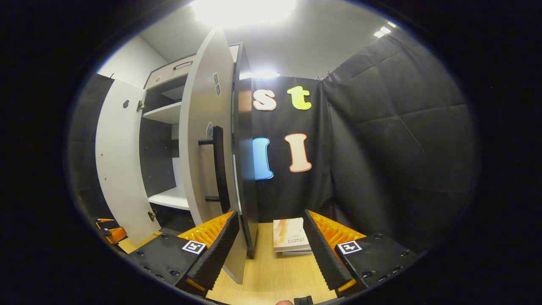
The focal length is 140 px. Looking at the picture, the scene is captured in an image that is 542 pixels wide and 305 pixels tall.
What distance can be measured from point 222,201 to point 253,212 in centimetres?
41.5

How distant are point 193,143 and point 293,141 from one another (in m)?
0.818

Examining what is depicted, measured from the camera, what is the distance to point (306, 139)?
95.8 cm

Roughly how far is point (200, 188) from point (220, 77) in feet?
0.922

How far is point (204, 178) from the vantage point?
19.1 centimetres

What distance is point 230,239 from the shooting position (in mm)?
102

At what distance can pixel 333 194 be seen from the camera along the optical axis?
90.5 cm

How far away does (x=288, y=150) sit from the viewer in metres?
0.920

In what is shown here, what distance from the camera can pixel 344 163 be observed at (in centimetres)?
82.4

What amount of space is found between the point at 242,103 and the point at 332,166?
2.601 feet

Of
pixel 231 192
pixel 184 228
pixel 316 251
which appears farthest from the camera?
pixel 184 228

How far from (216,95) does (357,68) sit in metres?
0.921

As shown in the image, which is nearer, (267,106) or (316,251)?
(316,251)

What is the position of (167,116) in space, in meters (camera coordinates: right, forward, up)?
(-0.510, 0.486, 0.220)

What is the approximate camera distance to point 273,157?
892 millimetres

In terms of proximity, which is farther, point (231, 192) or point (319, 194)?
point (319, 194)

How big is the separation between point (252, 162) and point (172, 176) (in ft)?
1.680

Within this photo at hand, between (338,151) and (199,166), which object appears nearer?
(199,166)

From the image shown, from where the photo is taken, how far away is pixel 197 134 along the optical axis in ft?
0.585

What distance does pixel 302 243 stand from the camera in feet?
1.525

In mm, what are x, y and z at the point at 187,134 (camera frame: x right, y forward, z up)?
(-109, 149, 32)

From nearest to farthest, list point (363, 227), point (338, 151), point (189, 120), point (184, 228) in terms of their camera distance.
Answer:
point (189, 120)
point (184, 228)
point (363, 227)
point (338, 151)

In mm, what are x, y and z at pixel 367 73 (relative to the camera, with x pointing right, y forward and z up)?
(586, 514, 569)
